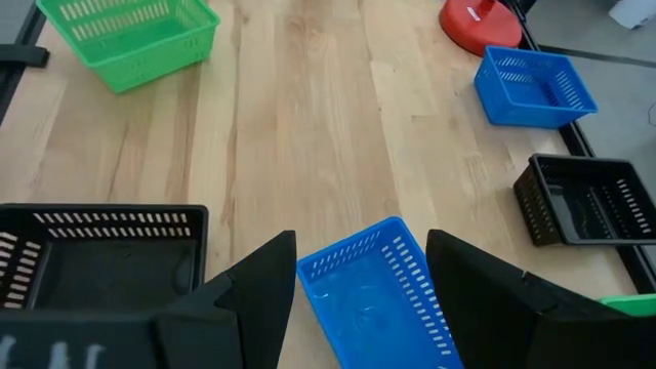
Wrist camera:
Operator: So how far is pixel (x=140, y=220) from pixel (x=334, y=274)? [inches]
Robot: 7.3 inches
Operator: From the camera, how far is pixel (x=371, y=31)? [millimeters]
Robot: 526 millimeters
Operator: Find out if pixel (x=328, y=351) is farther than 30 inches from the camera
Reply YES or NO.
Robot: NO
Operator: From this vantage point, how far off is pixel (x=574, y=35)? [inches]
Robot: 89.3 inches
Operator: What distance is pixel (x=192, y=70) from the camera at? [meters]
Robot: 0.416 meters
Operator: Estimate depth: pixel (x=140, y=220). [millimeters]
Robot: 287 millimeters
